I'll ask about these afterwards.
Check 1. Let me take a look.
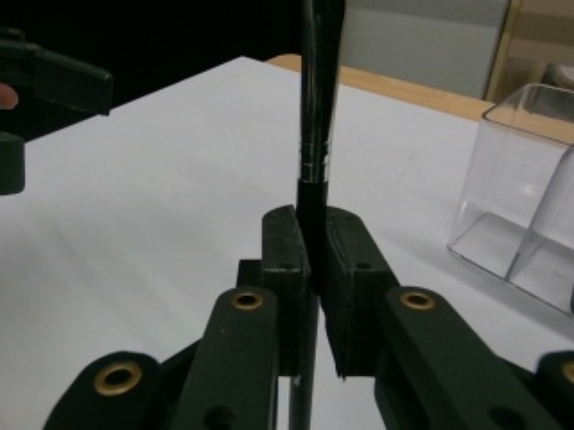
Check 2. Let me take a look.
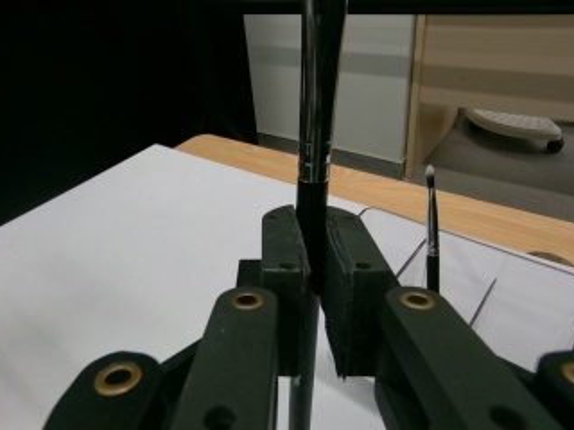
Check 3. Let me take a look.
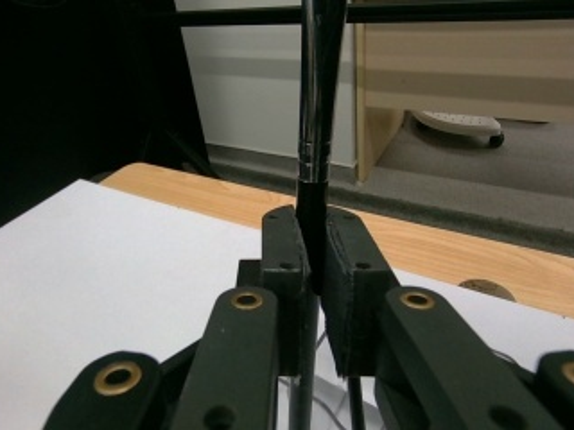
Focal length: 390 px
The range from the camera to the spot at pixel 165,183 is 22.4 inches.
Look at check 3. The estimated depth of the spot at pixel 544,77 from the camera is 43.8 inches.
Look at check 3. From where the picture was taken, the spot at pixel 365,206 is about 57.6 inches away.
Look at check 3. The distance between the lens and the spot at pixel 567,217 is 51.4 inches.
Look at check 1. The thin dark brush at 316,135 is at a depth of 3.1 inches.
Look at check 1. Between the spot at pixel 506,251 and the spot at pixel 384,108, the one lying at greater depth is the spot at pixel 384,108.
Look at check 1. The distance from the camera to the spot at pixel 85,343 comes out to 9.1 inches.
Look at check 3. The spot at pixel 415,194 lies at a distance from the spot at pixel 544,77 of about 21.4 inches.
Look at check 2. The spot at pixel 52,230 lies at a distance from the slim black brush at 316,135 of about 18.5 inches.
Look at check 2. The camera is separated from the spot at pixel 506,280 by 8.6 inches.
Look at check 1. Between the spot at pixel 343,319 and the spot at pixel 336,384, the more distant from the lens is the spot at pixel 336,384.
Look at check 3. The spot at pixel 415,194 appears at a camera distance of 58.8 inches.
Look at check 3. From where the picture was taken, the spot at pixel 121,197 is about 20.2 inches away.
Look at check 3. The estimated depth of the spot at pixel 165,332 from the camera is 12.8 inches.
